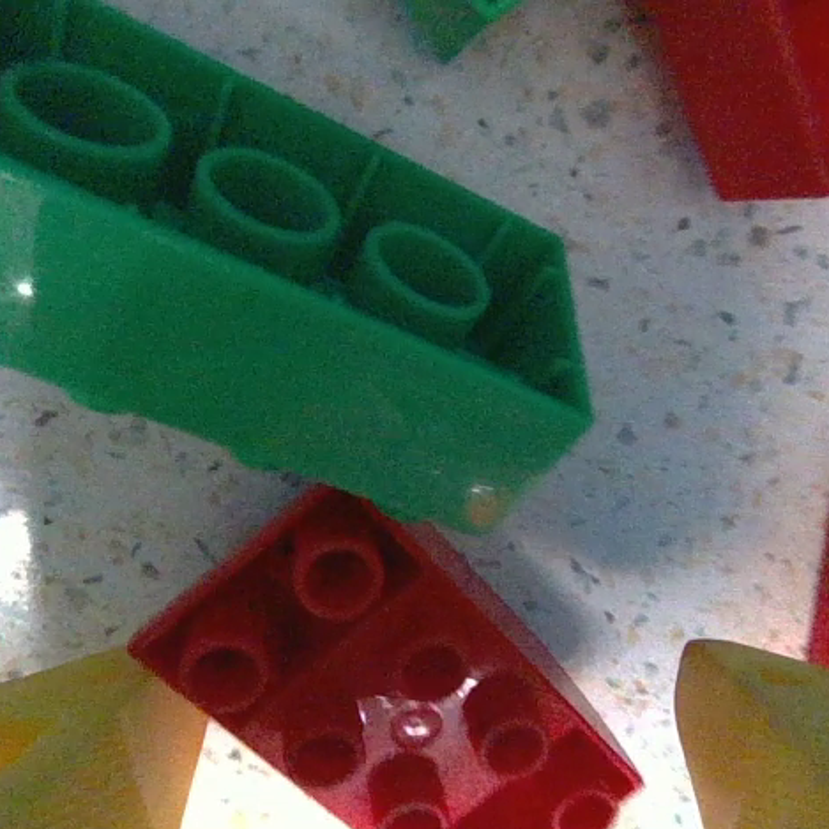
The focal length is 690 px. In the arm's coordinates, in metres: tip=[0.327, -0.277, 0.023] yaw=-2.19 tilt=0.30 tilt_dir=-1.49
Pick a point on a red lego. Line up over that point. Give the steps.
Red lego: pixel (395, 681)
Where the gripper would land: (438, 676)
Offset right in the picture ≈ -0.007 m
Offset up in the picture ≈ 0.007 m
Picture right, in the arm's axes = (cos(yaw), sin(yaw)) = (cos(-2.19), sin(-2.19)) = (-0.580, -0.814)
Picture up, in the arm's axes = (-sin(yaw), cos(yaw)) = (0.814, -0.580)
Move = offset right × picture right + offset up × picture up = -0.007 × (-0.580, -0.814) + 0.007 × (0.814, -0.580) = (0.010, 0.002) m
New position = tip + move = (0.327, -0.277) + (0.010, 0.002) = (0.337, -0.275) m
Length of the move = √(0.010² + 0.002²) = 0.010 m
Lined up before moving (within 0.02 m)? 0.010 < 0.02, so yes
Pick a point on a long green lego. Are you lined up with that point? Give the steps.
Long green lego: pixel (235, 301)
Where the gripper would land: (438, 676)
Offset right in the picture ≈ -0.022 m
Offset up in the picture ≈ 0.053 m
Picture right, in the arm's axes = (cos(yaw), sin(yaw)) = (cos(-2.19), sin(-2.19)) = (-0.580, -0.814)
Picture up, in the arm's axes = (-sin(yaw), cos(yaw)) = (0.814, -0.580)
Move = offset right × picture right + offset up × picture up = -0.022 × (-0.580, -0.814) + 0.053 × (0.814, -0.580) = (0.056, -0.013) m
New position = tip + move = (0.327, -0.277) + (0.056, -0.013) = (0.383, -0.290) m
Length of the move = √(0.056² + (-0.013)²) = 0.057 m
Lined up (within 0.02 m)? 0.057 ≥ 0.02, so no
